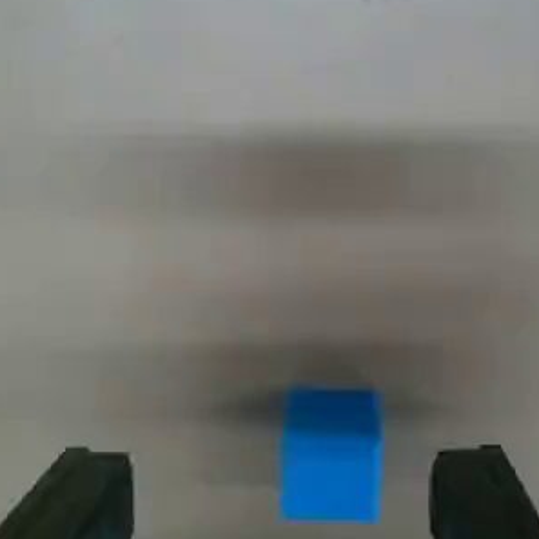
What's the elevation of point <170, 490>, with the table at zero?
Around 0.0 cm
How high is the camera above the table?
Around 25.1 cm
